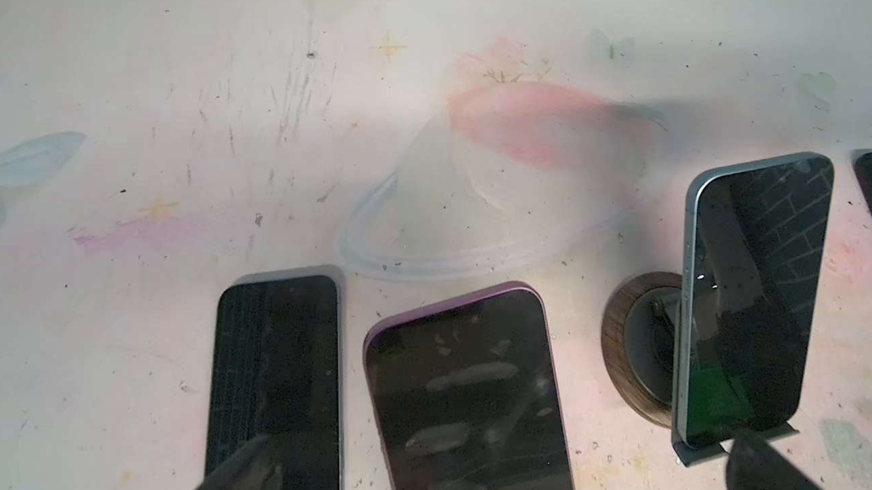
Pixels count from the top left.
(1) In top-left-origin pixel coordinates, would checking whether the y of the teal phone at <752, 296> is below the y of the purple phone at <465, 415> numerically return true?
Options: no | yes
Solution: yes
(2) Looking at this photo directly, which side of the picture is the teal phone at <752, 296> on, left or right?
Options: right | left
Solution: right
(3) To tow the purple phone at <465, 415> farther from the teal phone at <752, 296>, which way should the robot drag it, right or left?
Options: left | right
Solution: left
